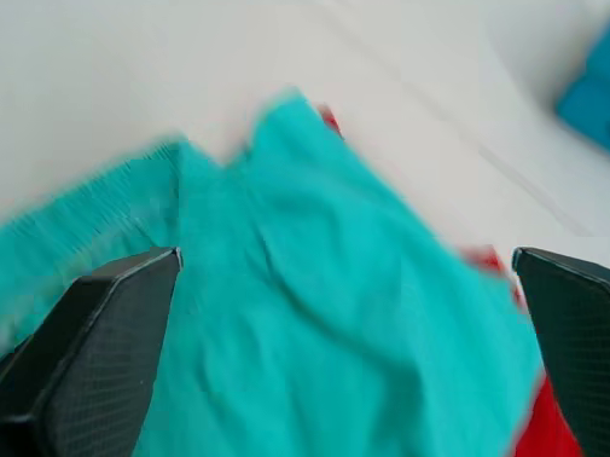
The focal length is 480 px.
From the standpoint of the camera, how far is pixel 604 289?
0.07 m

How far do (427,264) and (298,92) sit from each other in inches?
6.56

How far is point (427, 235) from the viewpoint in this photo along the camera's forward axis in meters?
0.23

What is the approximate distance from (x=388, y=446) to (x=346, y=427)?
1.8 centimetres

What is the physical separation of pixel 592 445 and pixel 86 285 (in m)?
0.09

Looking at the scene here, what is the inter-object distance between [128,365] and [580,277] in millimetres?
75

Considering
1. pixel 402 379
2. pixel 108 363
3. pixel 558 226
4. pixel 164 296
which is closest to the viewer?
pixel 108 363

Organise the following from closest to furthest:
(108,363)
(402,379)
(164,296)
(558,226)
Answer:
1. (108,363)
2. (164,296)
3. (402,379)
4. (558,226)

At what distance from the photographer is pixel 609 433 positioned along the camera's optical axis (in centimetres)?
7.0

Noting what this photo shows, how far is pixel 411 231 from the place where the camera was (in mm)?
231

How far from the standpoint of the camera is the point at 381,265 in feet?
0.73

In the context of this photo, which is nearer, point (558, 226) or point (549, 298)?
point (549, 298)

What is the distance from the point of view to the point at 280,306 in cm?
21.6

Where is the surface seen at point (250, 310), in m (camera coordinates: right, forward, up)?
(-0.024, 0.213, -0.036)

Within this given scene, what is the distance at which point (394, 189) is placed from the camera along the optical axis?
0.979 feet

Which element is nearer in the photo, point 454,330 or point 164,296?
point 164,296

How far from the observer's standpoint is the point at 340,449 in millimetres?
189

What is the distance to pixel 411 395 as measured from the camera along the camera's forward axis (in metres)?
0.19

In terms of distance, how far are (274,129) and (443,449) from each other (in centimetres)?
17.9

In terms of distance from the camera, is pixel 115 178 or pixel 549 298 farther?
pixel 115 178

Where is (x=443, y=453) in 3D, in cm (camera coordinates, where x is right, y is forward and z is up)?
(5.5, 18.6, -8.8)

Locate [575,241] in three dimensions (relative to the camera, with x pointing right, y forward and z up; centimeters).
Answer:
(17.8, 30.3, -0.8)

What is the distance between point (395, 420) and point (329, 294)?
5.9 centimetres
